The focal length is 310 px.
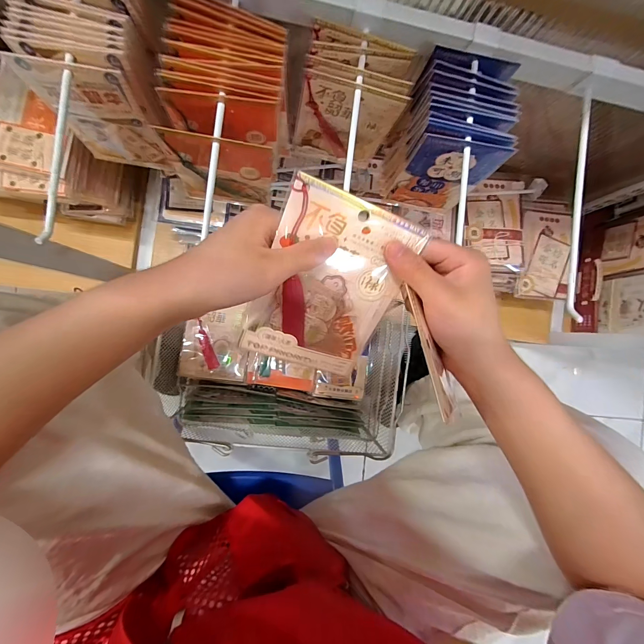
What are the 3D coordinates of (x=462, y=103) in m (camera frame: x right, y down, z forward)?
(0.137, -0.213, 0.303)

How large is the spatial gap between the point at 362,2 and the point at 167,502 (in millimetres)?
507

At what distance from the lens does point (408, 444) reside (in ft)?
2.064

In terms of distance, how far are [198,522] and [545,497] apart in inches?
13.42

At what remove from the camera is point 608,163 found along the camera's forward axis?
1.928ft

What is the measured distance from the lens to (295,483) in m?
0.473

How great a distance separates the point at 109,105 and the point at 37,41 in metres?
0.056

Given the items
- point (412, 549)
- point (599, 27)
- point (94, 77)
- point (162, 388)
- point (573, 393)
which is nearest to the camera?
point (94, 77)

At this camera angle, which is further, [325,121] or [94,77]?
[325,121]

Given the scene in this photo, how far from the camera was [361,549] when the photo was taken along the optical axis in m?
0.337

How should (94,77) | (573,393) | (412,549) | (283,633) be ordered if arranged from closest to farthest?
1. (283,633)
2. (94,77)
3. (412,549)
4. (573,393)

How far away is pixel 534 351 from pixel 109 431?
2.965 feet

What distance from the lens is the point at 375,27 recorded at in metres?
0.288

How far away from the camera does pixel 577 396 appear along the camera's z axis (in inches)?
33.20

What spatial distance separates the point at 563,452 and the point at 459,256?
0.151 meters

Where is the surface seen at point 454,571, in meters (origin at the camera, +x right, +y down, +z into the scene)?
(0.124, 0.233, 0.291)

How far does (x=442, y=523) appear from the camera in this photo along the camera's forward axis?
1.032ft

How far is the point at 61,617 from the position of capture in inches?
9.93

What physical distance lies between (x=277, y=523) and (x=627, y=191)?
31.72 inches

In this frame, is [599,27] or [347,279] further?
[599,27]

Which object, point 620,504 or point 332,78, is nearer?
point 620,504

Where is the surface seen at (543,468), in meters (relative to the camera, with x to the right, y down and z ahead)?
(0.154, 0.102, 0.217)

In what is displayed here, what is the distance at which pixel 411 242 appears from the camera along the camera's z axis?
0.219m
